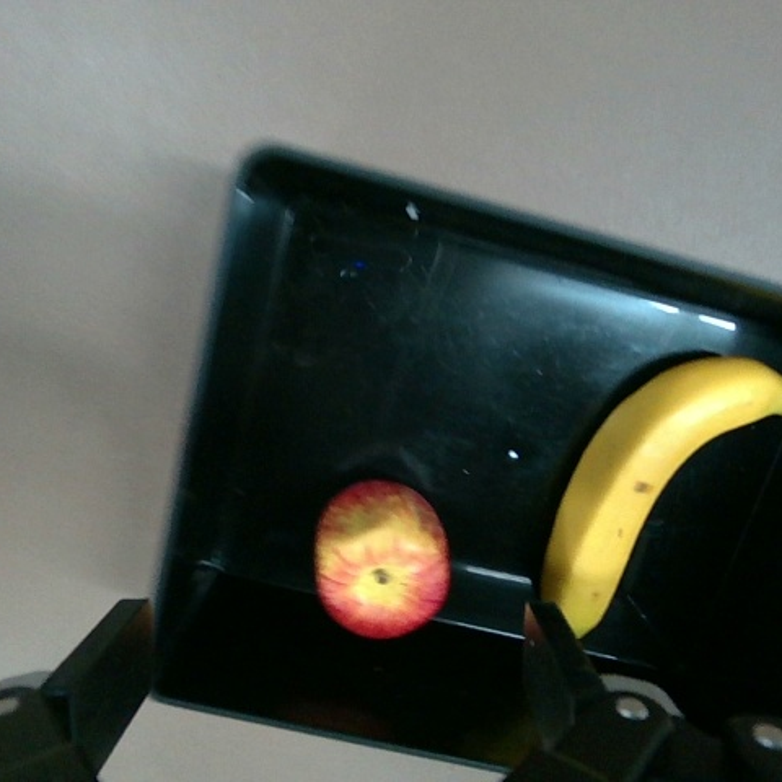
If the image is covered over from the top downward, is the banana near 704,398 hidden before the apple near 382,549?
yes
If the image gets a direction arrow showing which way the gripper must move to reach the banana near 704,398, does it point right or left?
right
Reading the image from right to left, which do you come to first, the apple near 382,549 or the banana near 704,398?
the banana
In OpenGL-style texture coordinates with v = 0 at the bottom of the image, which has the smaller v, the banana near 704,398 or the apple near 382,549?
the apple
